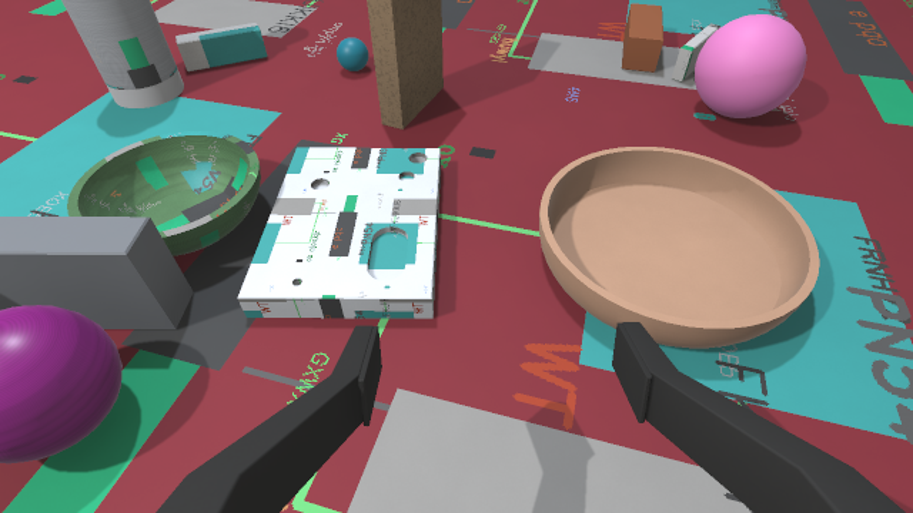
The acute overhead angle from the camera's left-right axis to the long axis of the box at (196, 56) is 24°.
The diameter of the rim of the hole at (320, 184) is 1.1 cm.
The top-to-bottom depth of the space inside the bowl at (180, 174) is 2.7 cm.
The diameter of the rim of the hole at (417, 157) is 1.1 cm.
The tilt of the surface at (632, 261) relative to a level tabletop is 0°.
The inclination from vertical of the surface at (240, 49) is 0°.
